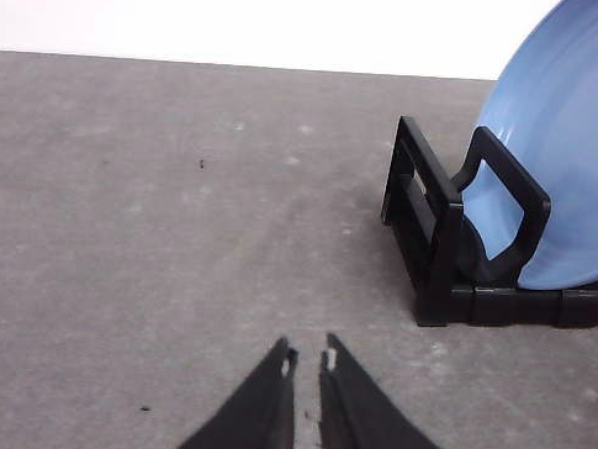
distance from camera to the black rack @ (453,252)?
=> 29.4 centimetres
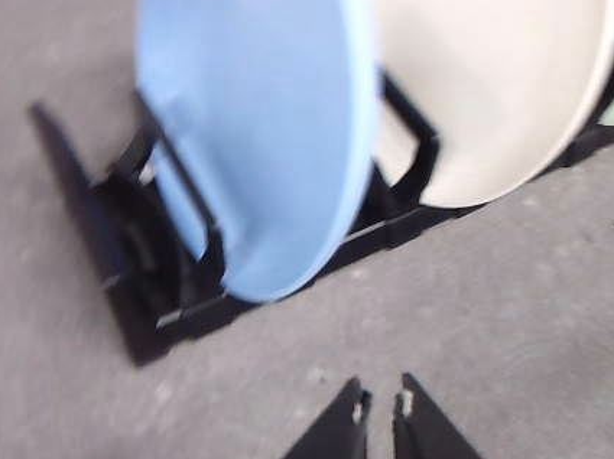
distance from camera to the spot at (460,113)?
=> 38.7 centimetres
